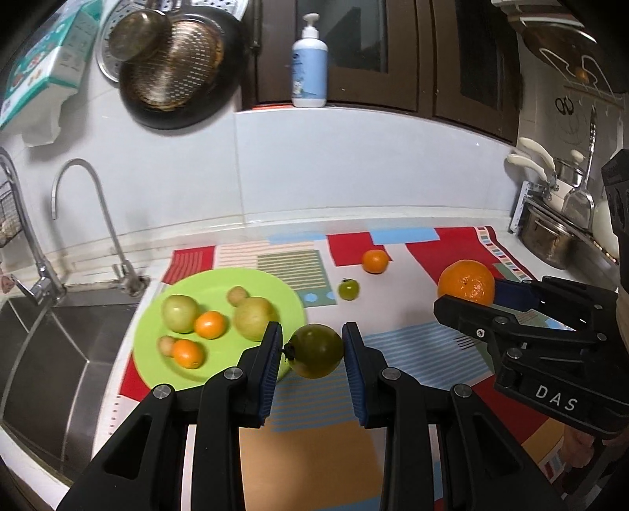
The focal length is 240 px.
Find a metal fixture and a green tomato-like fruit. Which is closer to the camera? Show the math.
Metal fixture: at (132, 282), depth: about 34.4 cm
Green tomato-like fruit: at (313, 352), depth: about 10.5 cm
Compare the depths: 10.5 < 34.4
Closer: green tomato-like fruit
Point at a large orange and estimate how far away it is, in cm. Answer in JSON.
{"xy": [466, 279], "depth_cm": 12.6}
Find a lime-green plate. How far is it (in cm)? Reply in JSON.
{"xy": [208, 288], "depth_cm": 33.0}
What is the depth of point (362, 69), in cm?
35.6
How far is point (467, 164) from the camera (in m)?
0.429
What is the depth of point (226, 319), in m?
0.290
